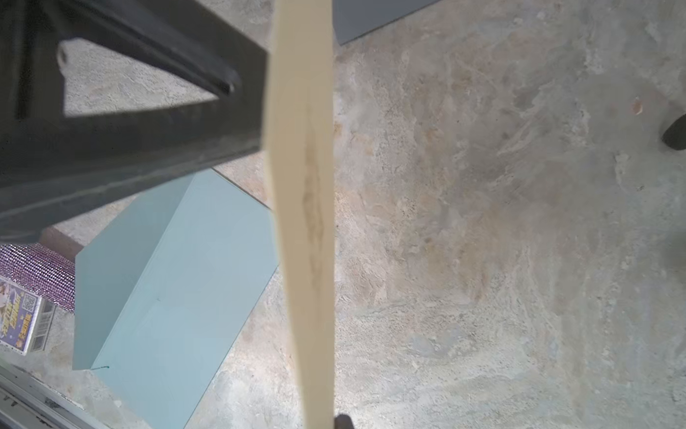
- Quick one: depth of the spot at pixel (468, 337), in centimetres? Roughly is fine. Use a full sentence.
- In this image, the depth of the spot at pixel (468, 337) is roughly 26 cm.
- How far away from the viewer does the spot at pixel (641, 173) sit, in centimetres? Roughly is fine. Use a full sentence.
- From the viewpoint of this photo, the spot at pixel (641, 173) is 25 cm away.
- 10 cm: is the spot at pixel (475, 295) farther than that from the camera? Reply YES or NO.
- YES
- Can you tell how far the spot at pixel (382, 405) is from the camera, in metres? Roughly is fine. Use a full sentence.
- Looking through the camera, the spot at pixel (382, 405) is about 0.26 m away.
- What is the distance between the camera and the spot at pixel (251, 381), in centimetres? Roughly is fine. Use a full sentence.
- Measured from the camera, the spot at pixel (251, 381) is 28 cm away.
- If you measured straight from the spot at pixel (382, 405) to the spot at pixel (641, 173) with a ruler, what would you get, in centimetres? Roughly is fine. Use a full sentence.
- The 3D distance between the spot at pixel (382, 405) and the spot at pixel (641, 173) comes to 25 cm.
